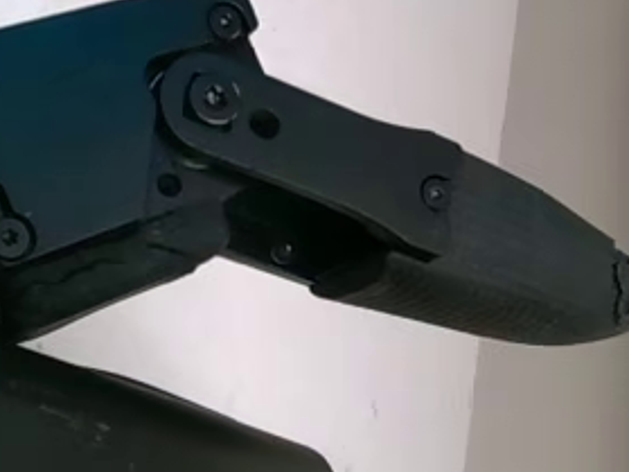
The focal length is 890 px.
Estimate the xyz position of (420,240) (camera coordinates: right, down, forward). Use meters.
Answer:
(0.011, 0.000, 0.097)

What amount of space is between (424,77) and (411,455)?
0.251 m

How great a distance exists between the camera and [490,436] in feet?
2.328

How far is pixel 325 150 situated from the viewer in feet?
0.305

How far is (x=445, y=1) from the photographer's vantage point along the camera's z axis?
0.658m

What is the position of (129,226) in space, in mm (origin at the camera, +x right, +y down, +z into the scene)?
(-18, -1, 83)

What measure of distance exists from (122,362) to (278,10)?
19.0 centimetres

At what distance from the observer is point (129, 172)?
84 millimetres

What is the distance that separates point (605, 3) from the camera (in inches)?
34.69

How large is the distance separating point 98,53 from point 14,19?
0.195 m

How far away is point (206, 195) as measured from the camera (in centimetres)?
8.8

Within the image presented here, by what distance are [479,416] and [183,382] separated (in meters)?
0.429

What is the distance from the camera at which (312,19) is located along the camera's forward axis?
17.68 inches

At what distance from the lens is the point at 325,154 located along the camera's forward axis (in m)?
0.093

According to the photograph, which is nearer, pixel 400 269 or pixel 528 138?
pixel 400 269

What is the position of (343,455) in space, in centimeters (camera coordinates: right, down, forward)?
(1.5, 11.7, 47.7)

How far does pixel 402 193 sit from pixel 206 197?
0.072ft

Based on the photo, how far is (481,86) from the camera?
74.1 cm

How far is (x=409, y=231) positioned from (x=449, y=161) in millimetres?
10
